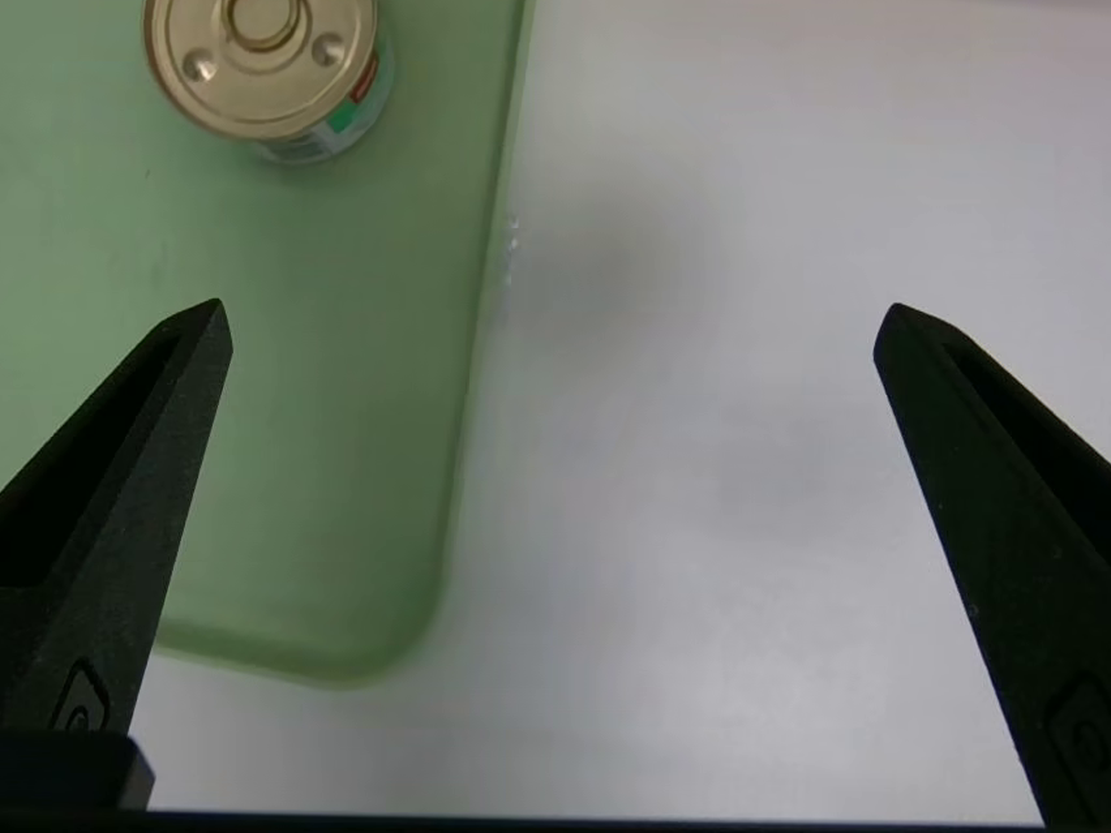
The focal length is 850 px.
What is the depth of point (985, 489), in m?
0.091
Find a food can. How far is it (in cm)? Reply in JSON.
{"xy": [269, 55], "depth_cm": 23.1}
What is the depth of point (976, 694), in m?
0.239
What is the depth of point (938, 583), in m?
0.241
